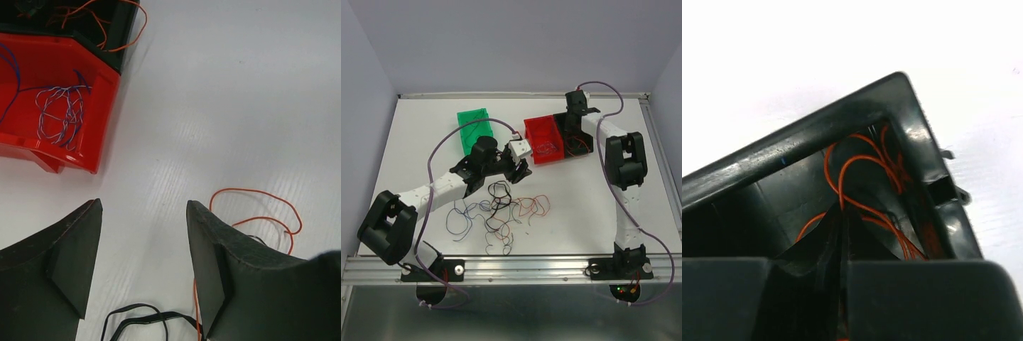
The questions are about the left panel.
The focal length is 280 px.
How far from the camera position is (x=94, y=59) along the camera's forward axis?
0.945 feet

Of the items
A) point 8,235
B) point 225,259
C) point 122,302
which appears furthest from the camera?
point 8,235

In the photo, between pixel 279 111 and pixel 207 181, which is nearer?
pixel 207 181

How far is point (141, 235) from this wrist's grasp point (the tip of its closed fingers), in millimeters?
145

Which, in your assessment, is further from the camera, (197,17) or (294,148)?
(197,17)

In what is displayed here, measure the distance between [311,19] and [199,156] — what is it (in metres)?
0.246

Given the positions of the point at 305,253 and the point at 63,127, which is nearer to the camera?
the point at 305,253

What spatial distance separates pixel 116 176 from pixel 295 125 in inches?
8.31

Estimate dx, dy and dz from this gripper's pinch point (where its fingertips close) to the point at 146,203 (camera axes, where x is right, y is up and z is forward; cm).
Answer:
(-1.1, -1.7, 14.6)

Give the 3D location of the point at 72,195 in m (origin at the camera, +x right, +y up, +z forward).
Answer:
(-0.107, -0.028, 0.298)

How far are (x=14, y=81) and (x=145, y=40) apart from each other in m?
0.173

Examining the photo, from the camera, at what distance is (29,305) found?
65 mm

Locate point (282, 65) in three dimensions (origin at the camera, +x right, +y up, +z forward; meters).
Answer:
(0.138, 0.129, 0.352)

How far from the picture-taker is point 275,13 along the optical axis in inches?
14.93

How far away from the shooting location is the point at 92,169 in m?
0.274

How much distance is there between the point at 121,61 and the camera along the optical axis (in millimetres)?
319

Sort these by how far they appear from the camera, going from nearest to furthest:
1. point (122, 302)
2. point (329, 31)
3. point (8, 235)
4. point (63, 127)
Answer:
point (122, 302) < point (8, 235) < point (63, 127) < point (329, 31)

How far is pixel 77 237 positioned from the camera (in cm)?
10.7

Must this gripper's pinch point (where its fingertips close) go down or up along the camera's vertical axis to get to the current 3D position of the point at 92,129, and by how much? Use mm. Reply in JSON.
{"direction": "up", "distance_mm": 61}

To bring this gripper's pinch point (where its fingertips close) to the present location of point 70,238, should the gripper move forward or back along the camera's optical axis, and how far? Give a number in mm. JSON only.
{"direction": "back", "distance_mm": 51}

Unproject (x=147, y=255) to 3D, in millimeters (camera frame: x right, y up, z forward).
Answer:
(-23, -86, 277)

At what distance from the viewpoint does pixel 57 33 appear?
0.885 feet

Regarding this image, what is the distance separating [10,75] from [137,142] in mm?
174

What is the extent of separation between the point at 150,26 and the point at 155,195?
9.18 inches

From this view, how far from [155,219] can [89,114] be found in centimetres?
12.8

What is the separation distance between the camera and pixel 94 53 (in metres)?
0.289

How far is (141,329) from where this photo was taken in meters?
0.255
